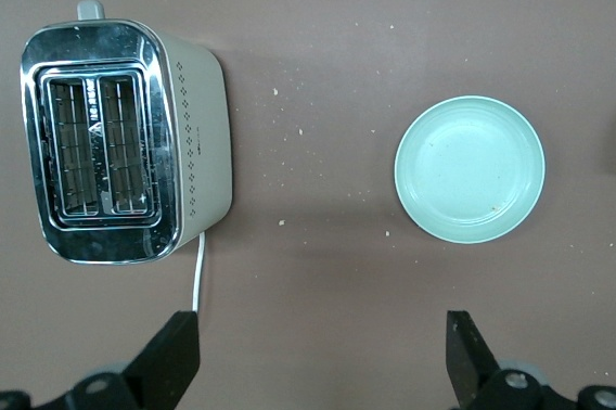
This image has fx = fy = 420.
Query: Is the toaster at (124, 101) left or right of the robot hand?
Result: left
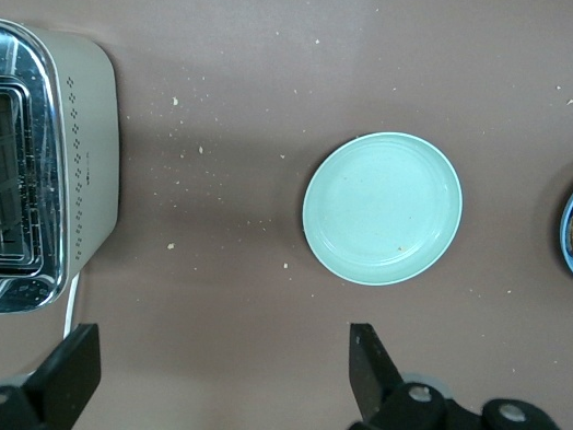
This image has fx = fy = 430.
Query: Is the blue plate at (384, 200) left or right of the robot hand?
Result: right
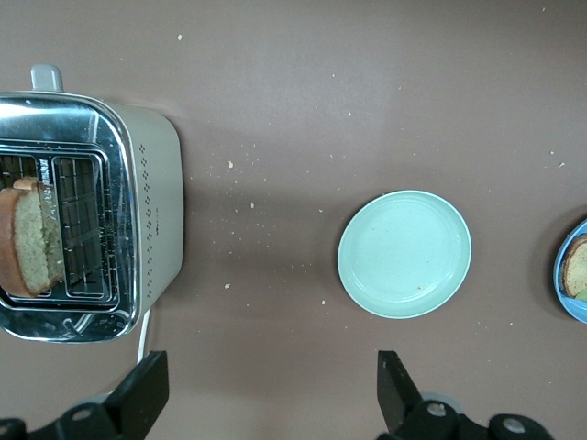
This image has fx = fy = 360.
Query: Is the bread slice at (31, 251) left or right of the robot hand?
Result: left
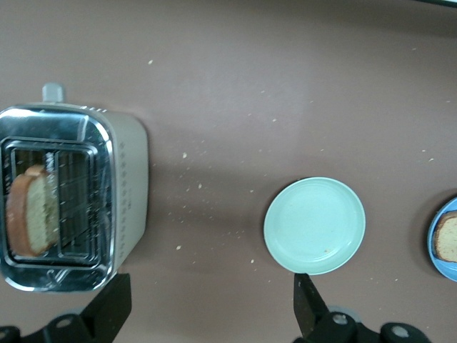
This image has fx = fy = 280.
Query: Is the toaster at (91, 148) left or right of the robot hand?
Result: left
